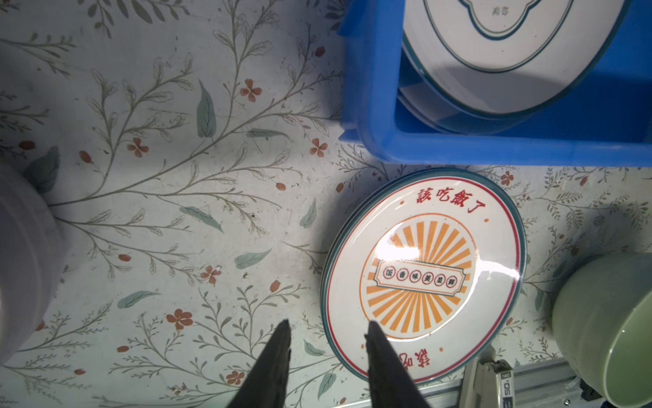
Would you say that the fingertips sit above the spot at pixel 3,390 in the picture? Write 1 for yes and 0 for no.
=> 1
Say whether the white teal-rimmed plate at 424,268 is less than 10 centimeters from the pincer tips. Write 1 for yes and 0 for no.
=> 0
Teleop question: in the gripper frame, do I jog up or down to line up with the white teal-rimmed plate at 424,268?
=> down
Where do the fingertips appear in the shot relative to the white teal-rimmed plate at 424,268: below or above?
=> below
